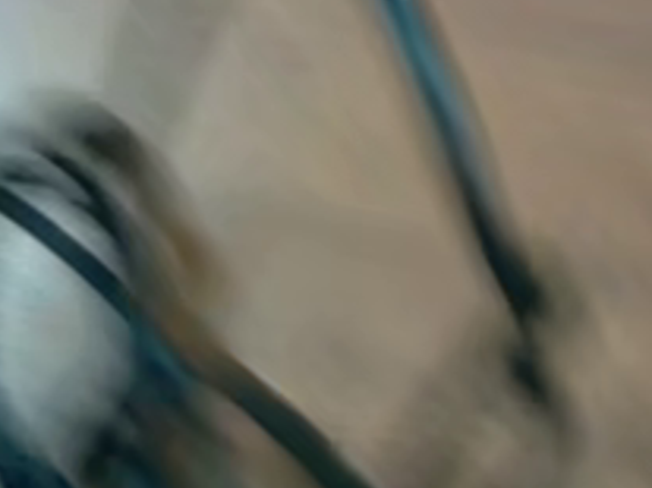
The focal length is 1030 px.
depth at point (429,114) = 252 millimeters
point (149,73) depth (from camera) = 260 millimeters
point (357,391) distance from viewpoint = 236 millimeters
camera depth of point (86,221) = 252 millimeters
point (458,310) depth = 240 millimeters
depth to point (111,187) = 253 millimeters
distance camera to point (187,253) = 248 millimeters
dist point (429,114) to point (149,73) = 69 millimeters
